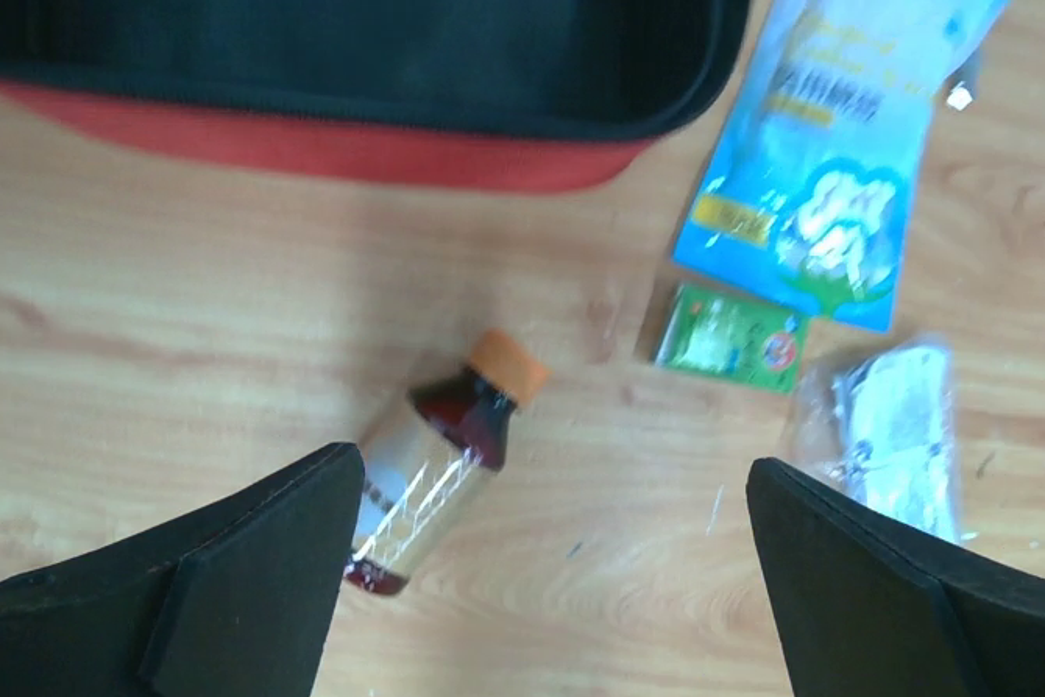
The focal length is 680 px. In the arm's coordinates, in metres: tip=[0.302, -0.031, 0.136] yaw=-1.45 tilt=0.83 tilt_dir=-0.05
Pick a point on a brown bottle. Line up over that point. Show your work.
Brown bottle: pixel (434, 445)
Where the gripper would land: (506, 416)
Gap right in the image ≈ -0.025 m
Gap up in the image ≈ -0.009 m
Image right, in the arm's axes = (cos(yaw), sin(yaw)) = (cos(-1.45), sin(-1.45)) = (0.121, -0.993)
Image up, in the arm's axes = (-sin(yaw), cos(yaw)) = (0.993, 0.121)
Move = gap right * image right + gap up * image up = -0.025 * (0.121, -0.993) + (-0.009) * (0.993, 0.121) = (-0.012, 0.024) m
New position = tip + move = (0.302, -0.031) + (-0.012, 0.024) = (0.290, -0.007) m
Length of the move = sqrt((-0.012)^2 + 0.024^2) = 0.027 m
Lined up to begin with (within 0.02 m)? 0.027 >= 0.02, so no
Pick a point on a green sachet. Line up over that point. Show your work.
Green sachet: pixel (733, 339)
Where the gripper would land: (506, 416)
Gap right in the image ≈ 0.090 m
Gap up in the image ≈ 0.029 m
Image right, in the arm's axes = (cos(yaw), sin(yaw)) = (cos(-1.45), sin(-1.45)) = (0.121, -0.993)
Image up, in the arm's axes = (-sin(yaw), cos(yaw)) = (0.993, 0.121)
Move = gap right * image right + gap up * image up = 0.090 * (0.121, -0.993) + 0.029 * (0.993, 0.121) = (0.040, -0.086) m
New position = tip + move = (0.302, -0.031) + (0.040, -0.086) = (0.342, -0.117) m
Length of the move = sqrt(0.040^2 + (-0.086)^2) = 0.095 m
Lined up to begin with (within 0.02 m)? 0.095 >= 0.02, so no
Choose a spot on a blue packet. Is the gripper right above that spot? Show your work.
Blue packet: pixel (793, 233)
Where the gripper would land: (506, 416)
Gap right in the image ≈ 0.116 m
Gap up in the image ≈ 0.073 m
Image right, in the arm's axes = (cos(yaw), sin(yaw)) = (cos(-1.45), sin(-1.45)) = (0.121, -0.993)
Image up, in the arm's axes = (-sin(yaw), cos(yaw)) = (0.993, 0.121)
Move = gap right * image right + gap up * image up = 0.116 * (0.121, -0.993) + 0.073 * (0.993, 0.121) = (0.087, -0.106) m
New position = tip + move = (0.302, -0.031) + (0.087, -0.106) = (0.389, -0.137) m
Length of the move = sqrt(0.087^2 + (-0.106)^2) = 0.137 m
Lined up (within 0.02 m)? 0.137 >= 0.02, so no
